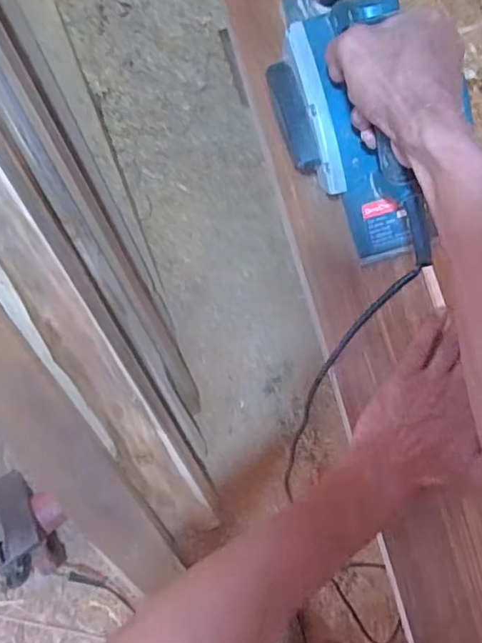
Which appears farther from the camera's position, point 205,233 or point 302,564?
point 205,233

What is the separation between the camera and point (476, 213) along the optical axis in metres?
0.293

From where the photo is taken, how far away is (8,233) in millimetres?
800

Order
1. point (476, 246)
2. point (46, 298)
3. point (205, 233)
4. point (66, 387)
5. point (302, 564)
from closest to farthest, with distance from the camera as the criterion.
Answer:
point (476, 246) → point (302, 564) → point (46, 298) → point (66, 387) → point (205, 233)

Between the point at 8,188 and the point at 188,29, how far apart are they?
47.7 centimetres

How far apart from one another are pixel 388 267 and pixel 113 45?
818mm

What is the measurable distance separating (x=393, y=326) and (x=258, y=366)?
3.003 ft

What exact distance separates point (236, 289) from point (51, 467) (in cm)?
57.9

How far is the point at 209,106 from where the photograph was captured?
3.633ft

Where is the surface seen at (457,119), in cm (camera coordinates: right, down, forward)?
(12.8, -12.0, 31.0)

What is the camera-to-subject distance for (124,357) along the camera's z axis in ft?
3.233

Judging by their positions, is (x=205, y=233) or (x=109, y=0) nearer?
(x=109, y=0)

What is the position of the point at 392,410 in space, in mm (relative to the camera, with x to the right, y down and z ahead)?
(126, 73, 450)

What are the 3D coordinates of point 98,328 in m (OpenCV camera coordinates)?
(-0.227, 0.009, 0.910)

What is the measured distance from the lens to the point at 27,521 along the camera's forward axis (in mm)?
1233

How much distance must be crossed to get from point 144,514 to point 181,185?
72.2 centimetres

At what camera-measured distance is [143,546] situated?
1219mm

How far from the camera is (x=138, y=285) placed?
1.147 m

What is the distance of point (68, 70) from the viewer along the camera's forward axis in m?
1.030

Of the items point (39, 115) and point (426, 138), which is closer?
point (426, 138)

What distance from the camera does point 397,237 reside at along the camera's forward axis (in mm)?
469

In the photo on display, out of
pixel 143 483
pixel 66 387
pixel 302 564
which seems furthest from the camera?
pixel 143 483

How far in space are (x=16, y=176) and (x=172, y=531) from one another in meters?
0.831
